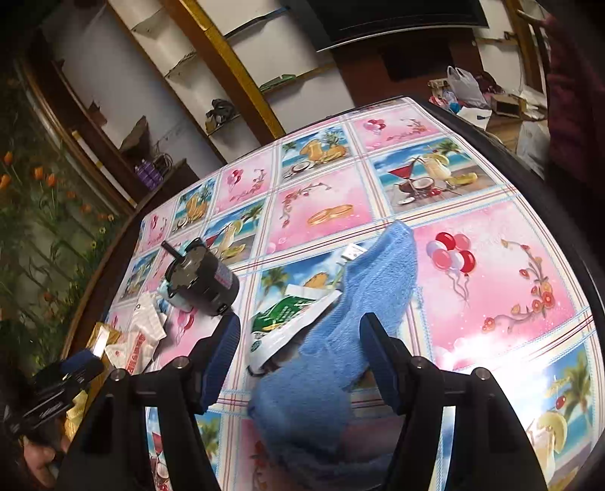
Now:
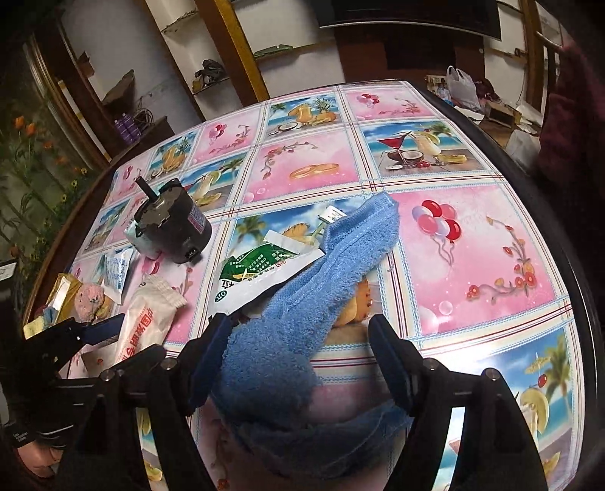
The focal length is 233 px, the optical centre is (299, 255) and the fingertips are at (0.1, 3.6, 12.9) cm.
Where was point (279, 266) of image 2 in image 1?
[304, 312]
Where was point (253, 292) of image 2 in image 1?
[284, 338]
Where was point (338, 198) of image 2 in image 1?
[355, 242]
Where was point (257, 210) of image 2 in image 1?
[280, 261]
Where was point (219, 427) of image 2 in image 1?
[256, 462]
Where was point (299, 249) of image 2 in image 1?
[319, 294]
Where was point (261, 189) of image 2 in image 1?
[281, 238]
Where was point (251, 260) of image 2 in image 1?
[277, 313]
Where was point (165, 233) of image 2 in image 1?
[196, 289]
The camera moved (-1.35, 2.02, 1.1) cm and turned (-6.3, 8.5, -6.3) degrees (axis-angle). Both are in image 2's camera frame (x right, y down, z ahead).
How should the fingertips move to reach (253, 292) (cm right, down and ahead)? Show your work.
Same point in image 1: (284, 338)
Lens distortion: too large to triangulate
Estimated depth ≈ 13.4 cm
Right of the camera = (x - centre x) * depth / focal length = (253 - 299) * 13.4 / 233 = -2.6 cm
Down from the camera = (y - centre y) * depth / focal length = (292 - 255) * 13.4 / 233 = 2.1 cm
Offset = (right, down, depth) - fingertips = (-2.6, 2.1, 13.4) - (0.1, 3.6, 12.9) = (-2.7, -1.5, 0.5) cm
Between the fingers? maybe
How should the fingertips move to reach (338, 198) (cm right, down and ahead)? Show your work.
Same point in image 1: (355, 242)
Lens distortion: too large to triangulate
Estimated depth ≈ 20.4 cm
Right of the camera ≈ 3.5 cm
Down from the camera ≈ -5.2 cm
Offset = (right, down, depth) - fingertips = (3.5, -5.2, 20.4) - (0.1, 3.6, 12.9) = (3.4, -8.8, 7.5) cm
Between the fingers? no
